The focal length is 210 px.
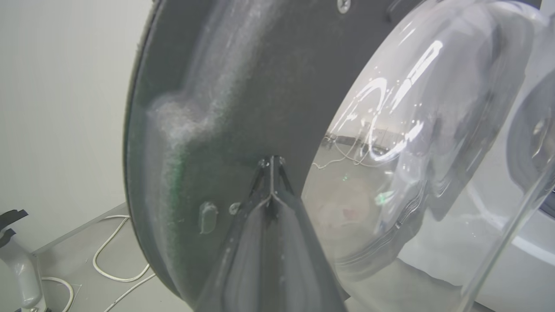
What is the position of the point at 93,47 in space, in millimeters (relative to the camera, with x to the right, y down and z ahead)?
(-493, -280, 555)

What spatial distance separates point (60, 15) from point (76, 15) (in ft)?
0.115

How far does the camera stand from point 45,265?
619mm

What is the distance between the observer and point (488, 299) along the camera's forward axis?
0.460 metres

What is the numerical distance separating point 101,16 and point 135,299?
763 millimetres

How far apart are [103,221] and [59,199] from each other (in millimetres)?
190

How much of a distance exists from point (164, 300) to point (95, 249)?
12.84 inches

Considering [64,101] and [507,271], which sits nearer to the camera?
[507,271]

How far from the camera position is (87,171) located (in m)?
0.660

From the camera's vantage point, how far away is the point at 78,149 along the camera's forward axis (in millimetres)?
620

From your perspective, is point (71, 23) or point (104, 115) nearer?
point (71, 23)

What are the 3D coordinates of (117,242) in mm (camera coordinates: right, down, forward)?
(-533, 313, 701)

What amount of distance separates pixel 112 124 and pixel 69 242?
44.1 cm

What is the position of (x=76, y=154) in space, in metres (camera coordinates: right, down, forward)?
(-0.596, 0.012, 0.621)

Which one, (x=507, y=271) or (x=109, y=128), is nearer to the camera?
(x=507, y=271)

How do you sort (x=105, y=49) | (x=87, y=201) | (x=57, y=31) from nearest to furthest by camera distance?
(x=57, y=31), (x=105, y=49), (x=87, y=201)

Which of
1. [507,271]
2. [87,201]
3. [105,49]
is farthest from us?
[87,201]

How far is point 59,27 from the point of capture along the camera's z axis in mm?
488

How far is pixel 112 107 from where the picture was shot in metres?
0.647

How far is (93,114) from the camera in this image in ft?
2.020

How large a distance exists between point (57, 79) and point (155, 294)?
624mm

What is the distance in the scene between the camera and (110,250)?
0.677 meters

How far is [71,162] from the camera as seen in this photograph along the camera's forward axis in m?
0.618
